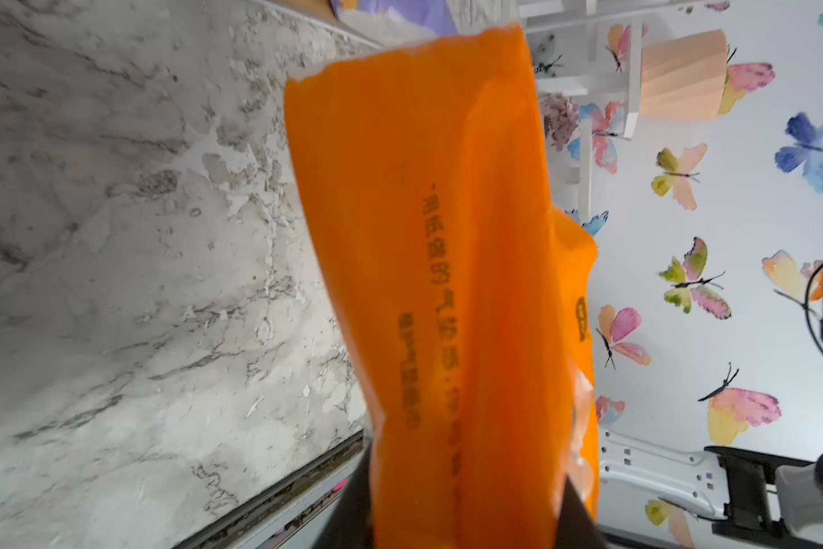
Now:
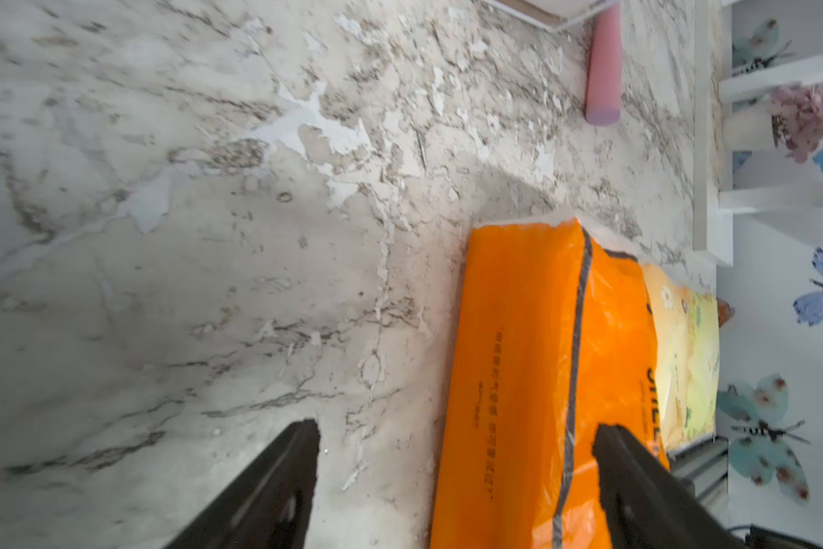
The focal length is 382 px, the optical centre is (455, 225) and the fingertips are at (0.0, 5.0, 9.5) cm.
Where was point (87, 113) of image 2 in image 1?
[41, 165]
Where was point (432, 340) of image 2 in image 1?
[306, 304]
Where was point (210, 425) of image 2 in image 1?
[153, 385]
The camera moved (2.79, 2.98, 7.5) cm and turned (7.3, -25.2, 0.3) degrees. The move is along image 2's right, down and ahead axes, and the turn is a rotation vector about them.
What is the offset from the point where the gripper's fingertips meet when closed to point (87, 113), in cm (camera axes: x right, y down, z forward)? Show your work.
Same point in image 1: (41, 165)
Lens distortion: small
With the camera's turn undone = (41, 165) rotated by (-7.3, 25.2, -0.3) degrees = (302, 225)
Parallax in x = 302 - 87 = 215 px
Pixels from centre = 302 - 455 = -153 px
Depth = (focal length * move right - pixels from centre * move ahead) / parallax = (382 * 2.79 - (-153) * 7.5) / 215 = (1065.78 - (-1147.5)) / 215 = 2213.28 / 215 = 10.3 cm
Right of the camera = (x - centre x) * depth / focal length = (87 - 455) * 10.3 / 382 = -9.9 cm
Down from the camera = (y - centre y) * depth / focal length = (113 - 225) * 10.3 / 382 = -3.0 cm
From the fingertips = (right, down, depth) - fingertips = (-9.9, -3.0, 10.3) - (0.0, 5.0, 9.5) = (-9.9, -8.0, 0.8) cm
Between the fingers? no
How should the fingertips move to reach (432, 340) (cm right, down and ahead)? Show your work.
Same point in image 1: (306, 304)
Lens distortion: small
With the camera's turn undone = (306, 304) rotated by (-7.3, 25.2, -0.3) degrees = (480, 350)
Parallax in x = 480 - 432 = 48 px
Pixels from centre = 480 - 455 = 25 px
Depth = (focal length * move right - pixels from centre * move ahead) / parallax = (382 * 2.79 - 25 * 7.5) / 48 = (1065.78 - 187.5) / 48 = 878.28 / 48 = 18.3 cm
Right of the camera ~ -1.1 cm
Down from the camera ~ 5.2 cm
From the fingertips = (right, down, depth) - fingertips = (-1.1, 5.2, 18.3) - (0.0, 5.0, 9.5) = (-1.1, 0.2, 8.8) cm
Between the fingers? no
